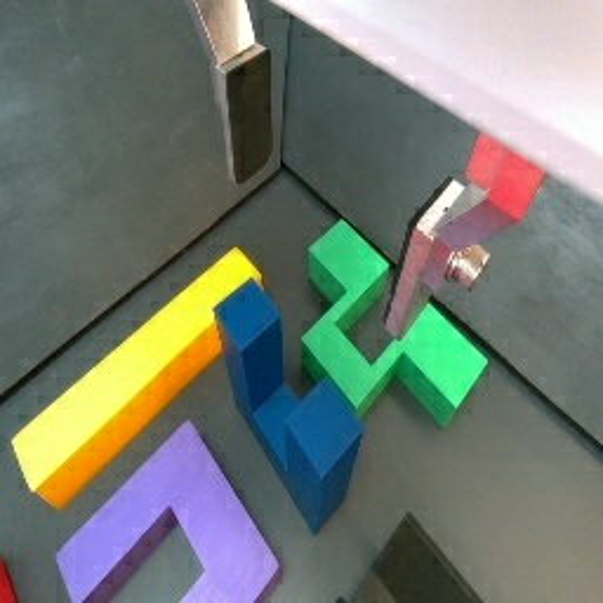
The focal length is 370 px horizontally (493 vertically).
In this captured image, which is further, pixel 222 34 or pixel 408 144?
pixel 408 144

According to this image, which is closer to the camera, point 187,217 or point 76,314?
point 76,314

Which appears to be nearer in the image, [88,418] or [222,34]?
[222,34]

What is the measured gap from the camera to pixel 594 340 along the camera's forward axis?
0.922 ft

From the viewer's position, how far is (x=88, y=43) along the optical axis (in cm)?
32.1

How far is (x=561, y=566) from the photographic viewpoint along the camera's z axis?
24.9cm

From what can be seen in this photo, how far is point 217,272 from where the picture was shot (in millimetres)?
320

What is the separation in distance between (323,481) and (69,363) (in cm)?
25.4

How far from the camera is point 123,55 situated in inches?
13.22

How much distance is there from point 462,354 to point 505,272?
0.074 m

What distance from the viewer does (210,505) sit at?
0.240 m

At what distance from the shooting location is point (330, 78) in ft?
1.314

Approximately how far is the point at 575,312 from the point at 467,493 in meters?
0.138

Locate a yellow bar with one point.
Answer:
(140,378)

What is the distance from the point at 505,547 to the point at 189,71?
41.0 centimetres

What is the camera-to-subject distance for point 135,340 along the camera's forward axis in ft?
0.944

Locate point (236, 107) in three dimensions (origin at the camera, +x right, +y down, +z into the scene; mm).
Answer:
(-21, -53, 131)

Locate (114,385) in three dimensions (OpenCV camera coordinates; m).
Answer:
(-0.133, 0.045, 0.270)
